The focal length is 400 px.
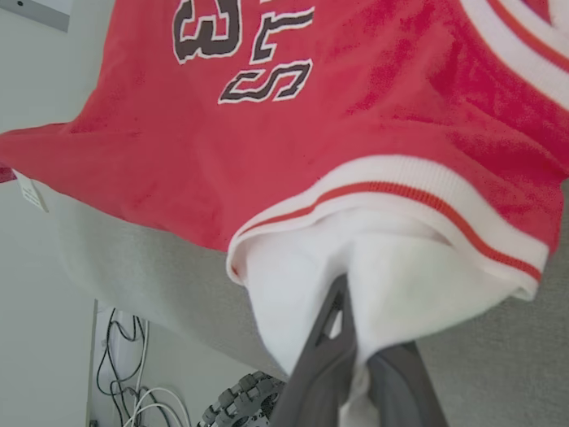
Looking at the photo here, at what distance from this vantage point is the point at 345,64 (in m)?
0.170

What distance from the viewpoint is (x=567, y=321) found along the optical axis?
11.6 cm

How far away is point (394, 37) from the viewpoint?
0.150m

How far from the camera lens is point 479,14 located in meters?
0.118

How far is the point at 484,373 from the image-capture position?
13.9 centimetres

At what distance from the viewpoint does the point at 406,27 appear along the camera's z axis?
5.78 inches

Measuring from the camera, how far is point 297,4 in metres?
0.205
